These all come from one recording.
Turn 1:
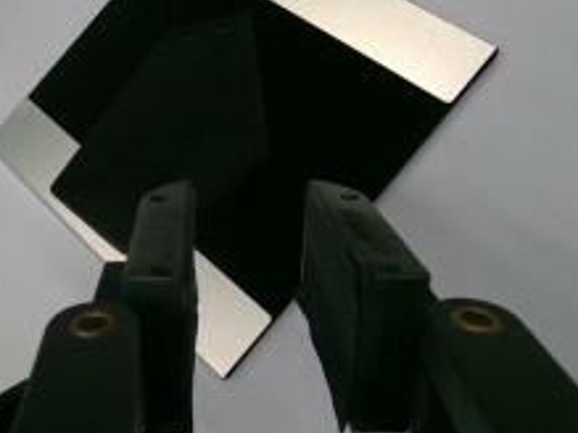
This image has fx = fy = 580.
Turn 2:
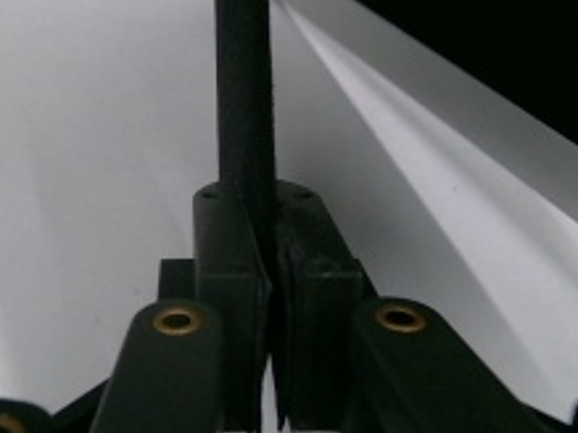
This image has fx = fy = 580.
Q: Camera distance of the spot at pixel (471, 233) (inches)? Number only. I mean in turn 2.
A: 7
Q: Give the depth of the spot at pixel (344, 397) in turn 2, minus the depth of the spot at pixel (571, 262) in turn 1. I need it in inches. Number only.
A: -5
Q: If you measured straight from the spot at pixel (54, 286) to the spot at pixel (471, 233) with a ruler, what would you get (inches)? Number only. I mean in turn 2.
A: 5
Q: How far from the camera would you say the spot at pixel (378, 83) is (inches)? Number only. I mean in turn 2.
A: 8
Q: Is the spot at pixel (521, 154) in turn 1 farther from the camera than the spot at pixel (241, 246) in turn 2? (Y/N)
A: Y
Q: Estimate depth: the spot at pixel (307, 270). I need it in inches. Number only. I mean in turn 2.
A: 3
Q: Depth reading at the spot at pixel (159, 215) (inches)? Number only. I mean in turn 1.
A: 4
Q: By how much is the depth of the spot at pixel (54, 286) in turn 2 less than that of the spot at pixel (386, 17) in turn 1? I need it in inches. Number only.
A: 3
